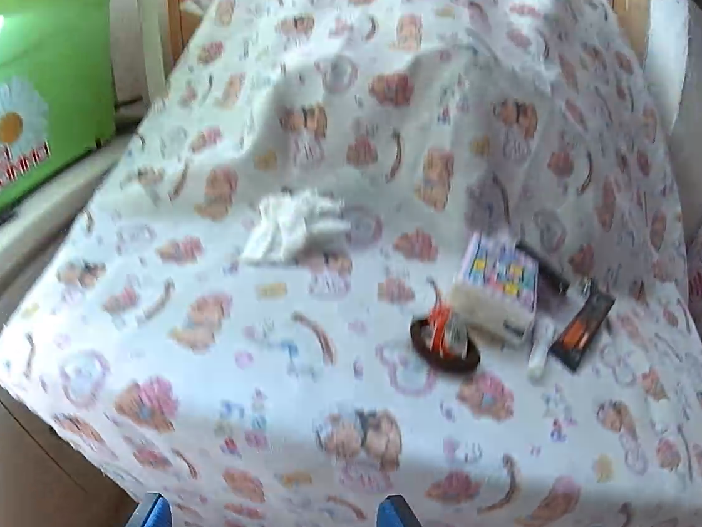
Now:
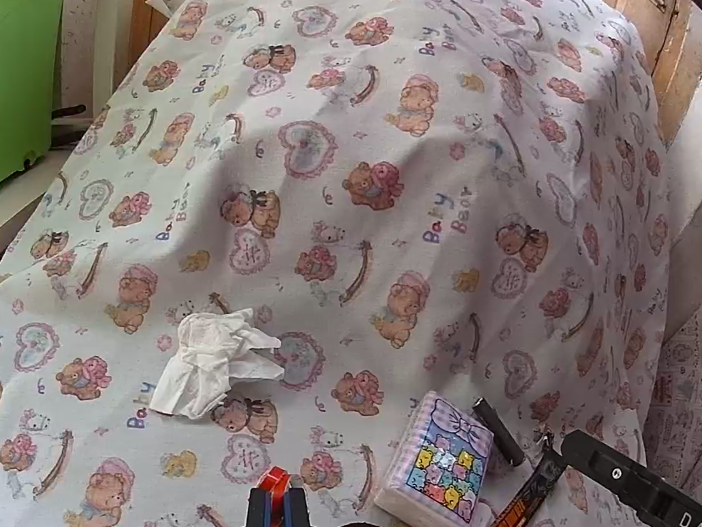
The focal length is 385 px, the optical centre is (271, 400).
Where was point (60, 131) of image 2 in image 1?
[120, 121]
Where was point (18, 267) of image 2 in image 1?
[110, 198]
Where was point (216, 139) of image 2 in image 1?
[267, 78]
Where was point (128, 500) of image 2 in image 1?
[227, 316]
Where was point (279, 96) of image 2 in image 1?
[308, 47]
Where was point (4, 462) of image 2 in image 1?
[108, 309]
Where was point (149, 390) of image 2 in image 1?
[240, 250]
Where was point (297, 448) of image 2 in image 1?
[372, 278]
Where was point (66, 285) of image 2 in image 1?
[160, 191]
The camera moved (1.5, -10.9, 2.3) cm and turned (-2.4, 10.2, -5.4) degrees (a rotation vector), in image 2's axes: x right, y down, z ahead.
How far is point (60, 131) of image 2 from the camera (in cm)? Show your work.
Match in image 1: (120, 121)
Lens distortion: too large to triangulate
Depth ≈ 33.3 cm
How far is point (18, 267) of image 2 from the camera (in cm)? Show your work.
Match in image 1: (110, 198)
Lens distortion: too large to triangulate
Depth ≈ 23.4 cm
